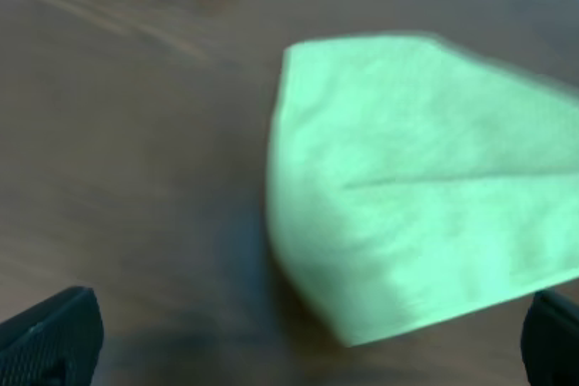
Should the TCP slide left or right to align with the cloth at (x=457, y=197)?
Right.
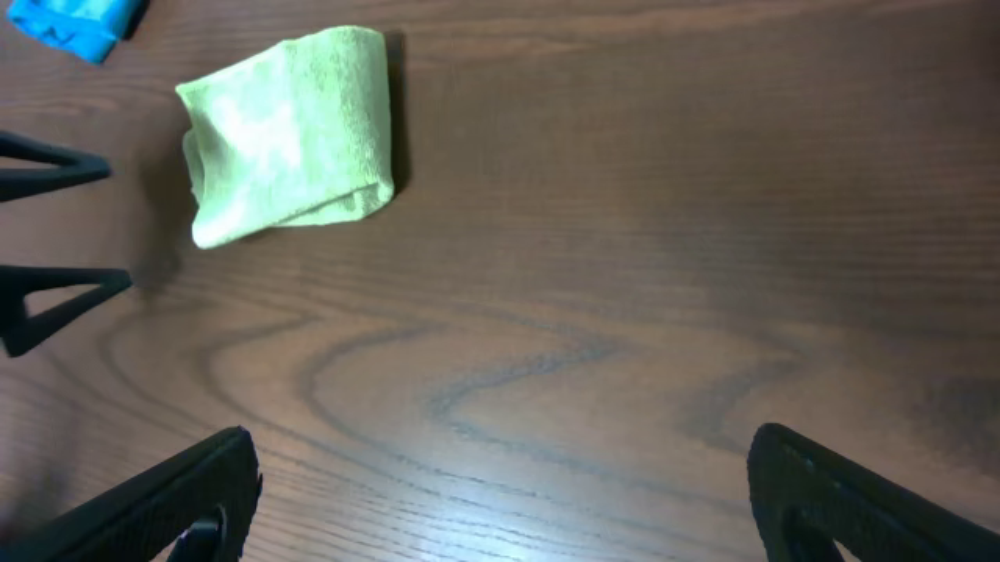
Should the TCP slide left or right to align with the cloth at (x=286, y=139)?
Left.
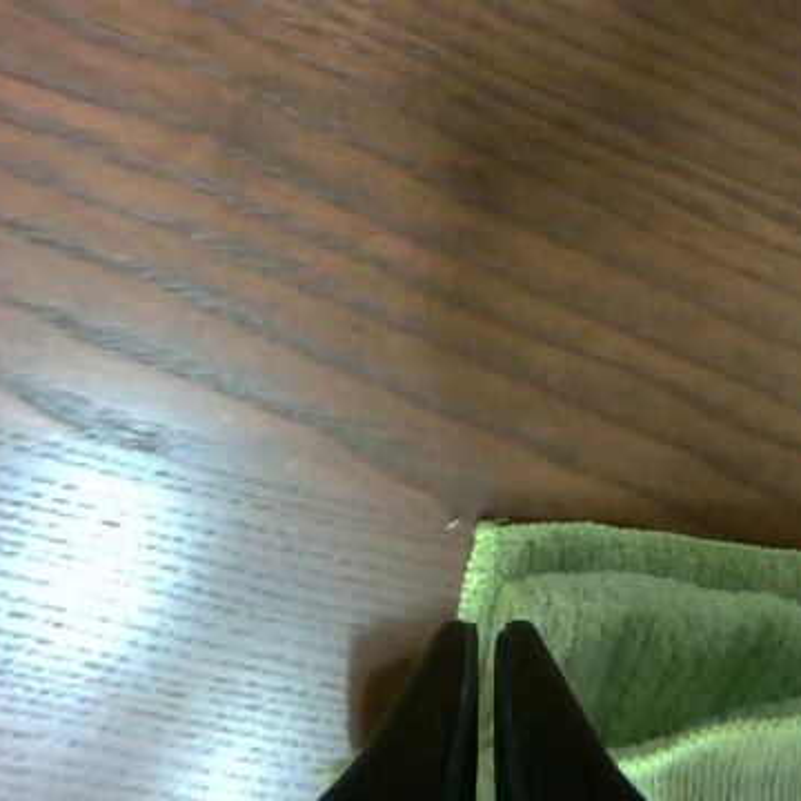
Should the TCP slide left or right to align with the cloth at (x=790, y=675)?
Right.
